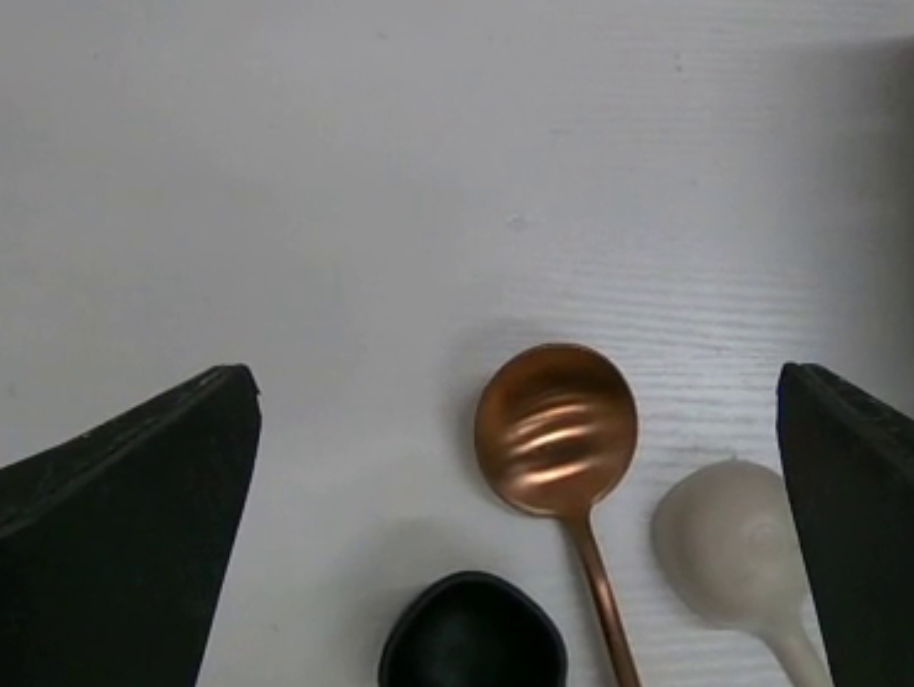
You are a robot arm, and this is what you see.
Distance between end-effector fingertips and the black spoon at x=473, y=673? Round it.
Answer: about 14 cm
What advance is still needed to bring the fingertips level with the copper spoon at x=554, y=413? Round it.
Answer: about 6 cm
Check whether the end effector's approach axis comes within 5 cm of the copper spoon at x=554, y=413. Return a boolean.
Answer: false
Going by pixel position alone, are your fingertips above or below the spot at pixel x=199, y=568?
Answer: above
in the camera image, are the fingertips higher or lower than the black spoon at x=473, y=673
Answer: higher
